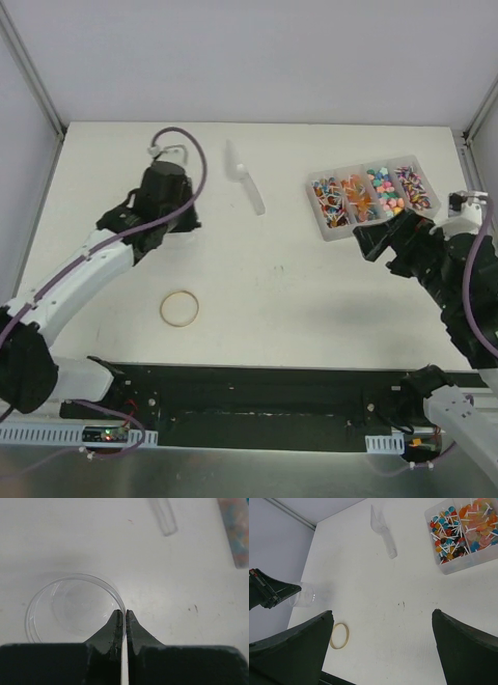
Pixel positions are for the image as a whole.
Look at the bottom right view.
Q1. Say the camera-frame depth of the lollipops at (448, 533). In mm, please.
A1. The camera is 392mm from the lollipops at (448, 533).

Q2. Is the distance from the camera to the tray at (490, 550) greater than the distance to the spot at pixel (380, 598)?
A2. no

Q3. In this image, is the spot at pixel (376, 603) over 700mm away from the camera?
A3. no

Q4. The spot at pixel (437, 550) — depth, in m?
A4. I'd say 0.387m.

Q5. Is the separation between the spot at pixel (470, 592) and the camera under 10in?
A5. no

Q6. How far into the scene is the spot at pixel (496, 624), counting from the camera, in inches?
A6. 12.0in from the camera.

